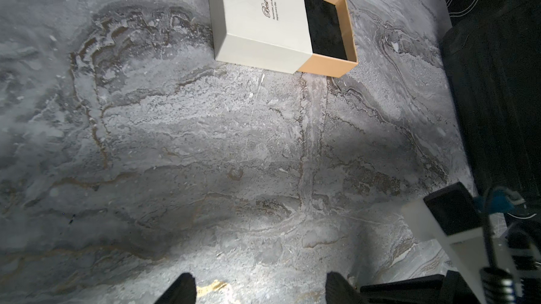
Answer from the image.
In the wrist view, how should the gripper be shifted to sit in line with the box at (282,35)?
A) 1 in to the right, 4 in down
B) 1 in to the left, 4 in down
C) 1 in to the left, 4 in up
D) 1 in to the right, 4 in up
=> D
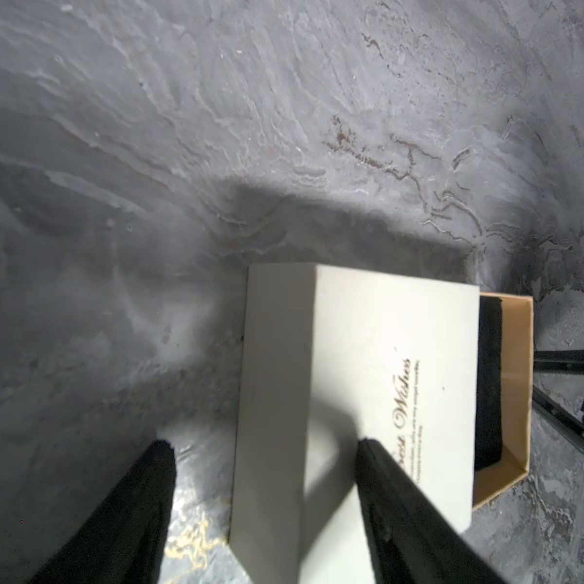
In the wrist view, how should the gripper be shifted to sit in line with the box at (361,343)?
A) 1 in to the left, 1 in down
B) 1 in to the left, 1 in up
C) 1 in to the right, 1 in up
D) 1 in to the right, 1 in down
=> C
